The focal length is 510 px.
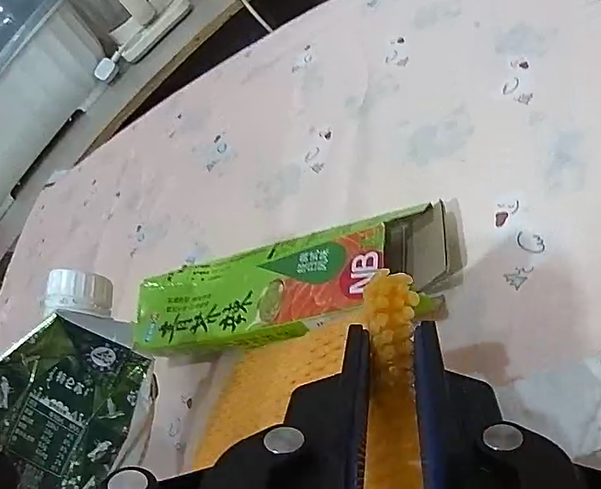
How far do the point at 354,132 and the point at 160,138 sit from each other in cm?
23.6

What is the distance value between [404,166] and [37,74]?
2.256 ft

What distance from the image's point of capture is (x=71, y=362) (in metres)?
0.170

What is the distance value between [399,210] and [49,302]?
14.9cm

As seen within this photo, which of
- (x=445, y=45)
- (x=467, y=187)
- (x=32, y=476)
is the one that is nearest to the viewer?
(x=32, y=476)

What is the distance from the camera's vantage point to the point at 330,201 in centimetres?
26.3

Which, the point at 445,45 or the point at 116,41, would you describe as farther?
the point at 116,41

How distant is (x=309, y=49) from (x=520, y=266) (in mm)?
257

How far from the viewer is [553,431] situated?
14.0 centimetres

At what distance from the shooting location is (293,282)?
218 mm

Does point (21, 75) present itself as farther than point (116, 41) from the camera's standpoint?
No

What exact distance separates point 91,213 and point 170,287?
0.806ft

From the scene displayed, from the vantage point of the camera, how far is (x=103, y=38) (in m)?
0.779

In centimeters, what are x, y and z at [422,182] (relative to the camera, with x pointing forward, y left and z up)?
(23.1, -5.6, 2.9)

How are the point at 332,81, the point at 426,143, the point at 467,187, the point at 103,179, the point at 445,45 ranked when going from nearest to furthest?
1. the point at 467,187
2. the point at 426,143
3. the point at 445,45
4. the point at 332,81
5. the point at 103,179

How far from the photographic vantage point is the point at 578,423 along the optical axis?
0.135 metres

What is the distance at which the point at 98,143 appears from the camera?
670 mm

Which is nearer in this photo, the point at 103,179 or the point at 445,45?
the point at 445,45

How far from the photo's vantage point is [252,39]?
27.16 inches

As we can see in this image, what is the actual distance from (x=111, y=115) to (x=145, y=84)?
0.067 metres

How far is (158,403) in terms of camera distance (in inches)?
10.36

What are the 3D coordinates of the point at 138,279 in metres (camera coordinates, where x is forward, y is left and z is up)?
(0.342, 0.114, -0.025)

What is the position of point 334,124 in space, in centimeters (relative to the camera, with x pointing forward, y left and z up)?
(29.7, -1.9, 7.2)
